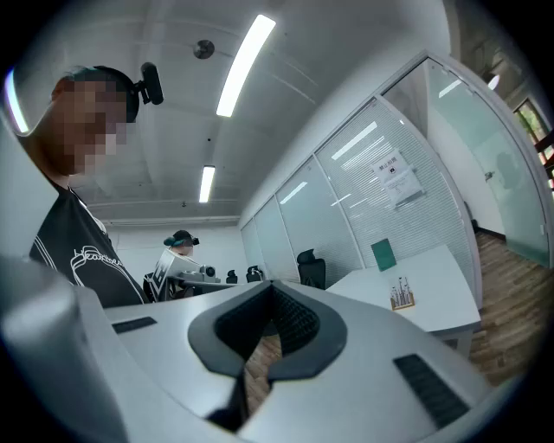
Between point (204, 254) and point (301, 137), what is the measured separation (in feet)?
12.726

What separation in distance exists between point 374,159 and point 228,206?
4.166 m

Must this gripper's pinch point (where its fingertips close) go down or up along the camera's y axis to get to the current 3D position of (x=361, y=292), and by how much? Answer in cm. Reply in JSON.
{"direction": "down", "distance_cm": 47.4}

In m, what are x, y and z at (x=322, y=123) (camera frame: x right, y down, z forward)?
(0.695, -1.402, 1.608)

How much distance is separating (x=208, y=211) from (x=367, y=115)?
15.416 feet

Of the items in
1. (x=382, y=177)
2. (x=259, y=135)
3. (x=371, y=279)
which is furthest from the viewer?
(x=259, y=135)

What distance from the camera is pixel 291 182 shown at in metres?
2.266

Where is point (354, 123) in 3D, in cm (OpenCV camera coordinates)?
(97.6, -117.3, 124.7)

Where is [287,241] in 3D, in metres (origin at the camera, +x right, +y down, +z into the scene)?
(0.234, 0.438, 2.392)

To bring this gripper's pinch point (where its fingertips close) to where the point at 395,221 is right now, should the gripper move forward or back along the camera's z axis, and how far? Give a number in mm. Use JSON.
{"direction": "forward", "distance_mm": 920}

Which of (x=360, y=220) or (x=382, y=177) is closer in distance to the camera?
(x=382, y=177)

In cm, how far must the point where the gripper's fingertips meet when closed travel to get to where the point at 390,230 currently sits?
151.8

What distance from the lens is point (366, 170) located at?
48.44 inches

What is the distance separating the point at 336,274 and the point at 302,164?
1725mm

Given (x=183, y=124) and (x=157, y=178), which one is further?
(x=157, y=178)

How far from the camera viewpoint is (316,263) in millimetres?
1578

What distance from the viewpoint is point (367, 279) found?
36.74 inches

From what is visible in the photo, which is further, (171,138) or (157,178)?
(157,178)

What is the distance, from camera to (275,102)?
197.0 cm

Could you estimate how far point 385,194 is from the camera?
3.580ft

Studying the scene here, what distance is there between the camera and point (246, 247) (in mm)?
3989

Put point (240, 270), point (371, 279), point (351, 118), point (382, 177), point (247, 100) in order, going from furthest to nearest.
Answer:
point (240, 270) → point (247, 100) → point (351, 118) → point (382, 177) → point (371, 279)

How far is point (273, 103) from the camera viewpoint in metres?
1.979

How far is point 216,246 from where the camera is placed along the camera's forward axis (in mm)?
3819

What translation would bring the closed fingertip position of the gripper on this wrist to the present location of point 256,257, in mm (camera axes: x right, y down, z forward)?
(-499, 1013, 3335)

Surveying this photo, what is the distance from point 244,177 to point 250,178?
0.267m

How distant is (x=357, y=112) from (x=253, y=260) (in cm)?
390.2
